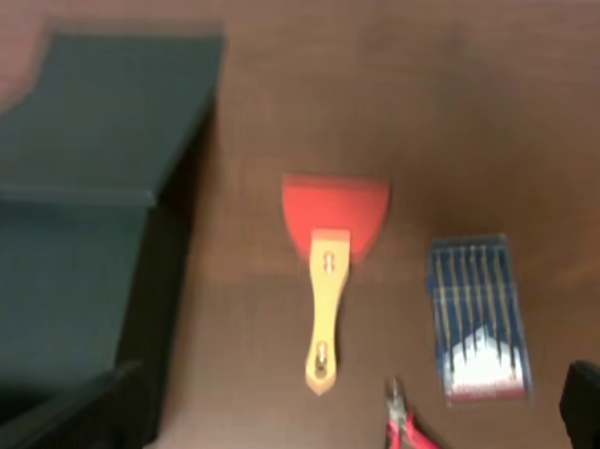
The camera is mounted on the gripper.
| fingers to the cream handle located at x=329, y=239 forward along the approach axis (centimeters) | 27.4 |
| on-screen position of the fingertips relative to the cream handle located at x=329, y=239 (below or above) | below |
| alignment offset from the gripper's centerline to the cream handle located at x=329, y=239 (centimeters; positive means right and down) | -2.4, 8.9 |
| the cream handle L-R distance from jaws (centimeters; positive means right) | -2.4 |
